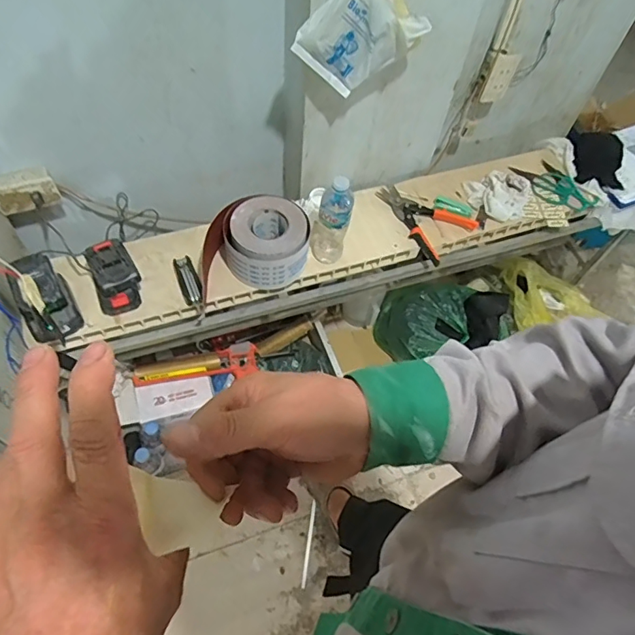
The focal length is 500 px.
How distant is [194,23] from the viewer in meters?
0.858

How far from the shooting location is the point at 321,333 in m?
1.377

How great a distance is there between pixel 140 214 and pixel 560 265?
55.57 inches

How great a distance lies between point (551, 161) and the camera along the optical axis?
1.294 metres

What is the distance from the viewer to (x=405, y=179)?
4.056 feet

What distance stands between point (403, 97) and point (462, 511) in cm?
95.5

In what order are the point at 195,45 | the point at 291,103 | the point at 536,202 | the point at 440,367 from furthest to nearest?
the point at 536,202, the point at 291,103, the point at 195,45, the point at 440,367

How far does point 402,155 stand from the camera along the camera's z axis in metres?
1.190

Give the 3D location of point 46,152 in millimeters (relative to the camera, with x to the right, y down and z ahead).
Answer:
(-534, -326, 978)

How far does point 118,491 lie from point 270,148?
3.364 ft

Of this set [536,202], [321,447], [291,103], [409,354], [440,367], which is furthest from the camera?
[409,354]

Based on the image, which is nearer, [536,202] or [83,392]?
[83,392]

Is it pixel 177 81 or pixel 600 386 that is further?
pixel 177 81

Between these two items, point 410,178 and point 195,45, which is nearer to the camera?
point 195,45

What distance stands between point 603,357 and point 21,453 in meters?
0.345

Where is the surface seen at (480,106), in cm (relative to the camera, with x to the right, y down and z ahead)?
(41.4, -53.5, 125.9)

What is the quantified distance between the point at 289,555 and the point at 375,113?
3.472ft

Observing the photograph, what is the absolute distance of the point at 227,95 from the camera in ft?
3.275

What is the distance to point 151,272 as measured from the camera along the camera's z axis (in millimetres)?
1026

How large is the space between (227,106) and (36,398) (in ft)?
3.009

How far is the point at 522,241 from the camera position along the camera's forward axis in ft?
3.944

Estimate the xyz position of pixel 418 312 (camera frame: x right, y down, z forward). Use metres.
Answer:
(0.290, -0.014, 1.421)

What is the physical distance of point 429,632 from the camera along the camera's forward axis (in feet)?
0.920
